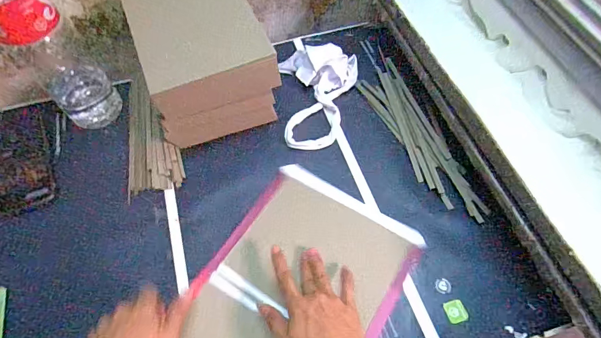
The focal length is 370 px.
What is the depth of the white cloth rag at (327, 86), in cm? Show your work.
Endpoints: (318, 45), (318, 149)
True size ≈ 18.0 cm
Size in the image = 149 - 45 = 104 px
Distance = focal length · true size / size in the image = 370 · 18.0 / 104 = 64.0 cm
